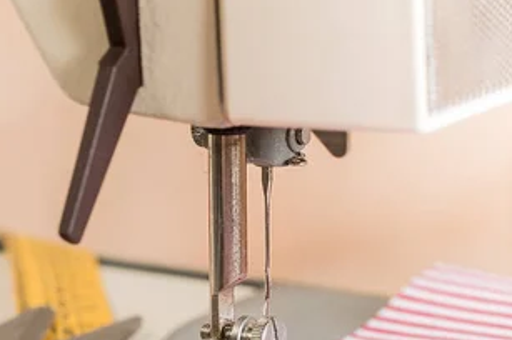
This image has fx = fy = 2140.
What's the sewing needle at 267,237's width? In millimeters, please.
1 millimeter
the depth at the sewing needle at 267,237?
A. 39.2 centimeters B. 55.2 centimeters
A.
